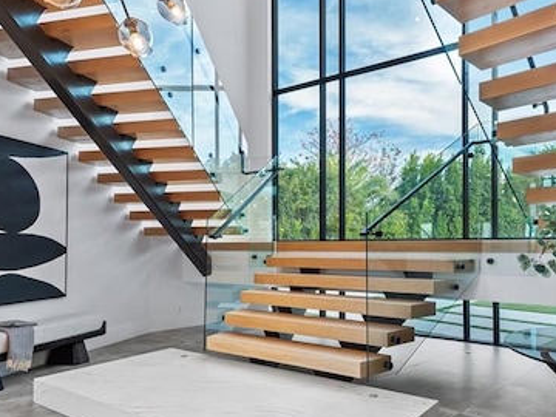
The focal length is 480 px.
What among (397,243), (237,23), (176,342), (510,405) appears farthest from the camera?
(237,23)

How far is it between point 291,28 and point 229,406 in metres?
6.28

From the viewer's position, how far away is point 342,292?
160 inches

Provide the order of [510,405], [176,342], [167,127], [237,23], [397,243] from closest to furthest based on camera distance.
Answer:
[510,405] → [397,243] → [167,127] → [176,342] → [237,23]

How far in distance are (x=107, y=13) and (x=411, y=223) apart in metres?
2.94

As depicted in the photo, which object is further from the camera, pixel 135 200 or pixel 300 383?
pixel 135 200

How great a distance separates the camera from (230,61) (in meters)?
7.87

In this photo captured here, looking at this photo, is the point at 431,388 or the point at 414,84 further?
the point at 414,84

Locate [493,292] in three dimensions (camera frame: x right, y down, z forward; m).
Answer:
(2.04, 0.80, 4.32)

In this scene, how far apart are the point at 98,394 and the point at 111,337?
2559mm

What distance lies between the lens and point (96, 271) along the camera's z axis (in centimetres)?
562

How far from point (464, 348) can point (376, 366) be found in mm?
2557

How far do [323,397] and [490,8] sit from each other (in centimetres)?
267

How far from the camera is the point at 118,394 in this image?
10.9 ft

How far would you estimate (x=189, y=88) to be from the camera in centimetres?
489

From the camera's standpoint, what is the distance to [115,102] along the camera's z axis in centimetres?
459

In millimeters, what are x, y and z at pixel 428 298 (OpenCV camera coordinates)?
(1243, 744, 3806)

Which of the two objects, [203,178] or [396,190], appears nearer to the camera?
[396,190]

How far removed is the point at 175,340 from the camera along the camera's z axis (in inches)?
230

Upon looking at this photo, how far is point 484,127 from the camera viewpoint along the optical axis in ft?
14.6

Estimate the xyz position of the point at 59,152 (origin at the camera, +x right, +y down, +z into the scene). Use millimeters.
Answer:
(-2195, -558, 5224)

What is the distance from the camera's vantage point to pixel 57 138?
5.26 m

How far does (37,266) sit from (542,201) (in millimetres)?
4820
